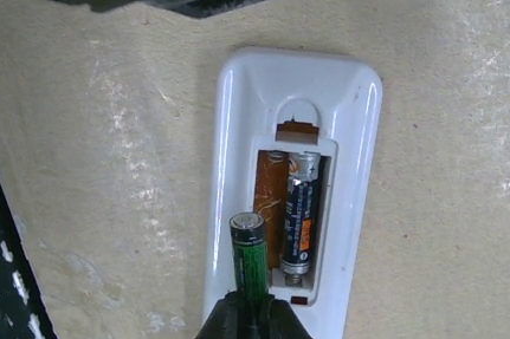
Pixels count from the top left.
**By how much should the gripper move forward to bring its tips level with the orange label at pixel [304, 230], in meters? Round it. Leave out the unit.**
0.01

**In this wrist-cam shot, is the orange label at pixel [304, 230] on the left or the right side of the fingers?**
right

